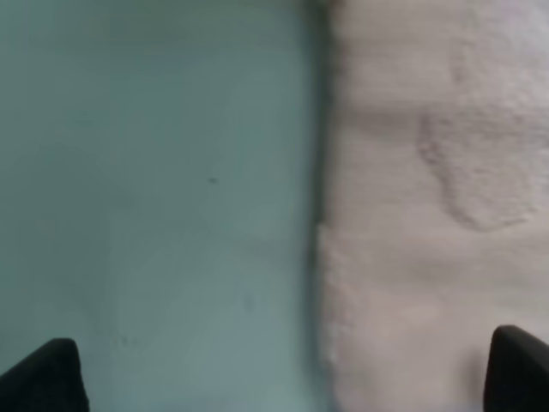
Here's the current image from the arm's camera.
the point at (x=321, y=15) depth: 0.12 m
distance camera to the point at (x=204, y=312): 0.15 m
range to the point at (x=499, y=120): 0.13 m
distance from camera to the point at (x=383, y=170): 0.13 m
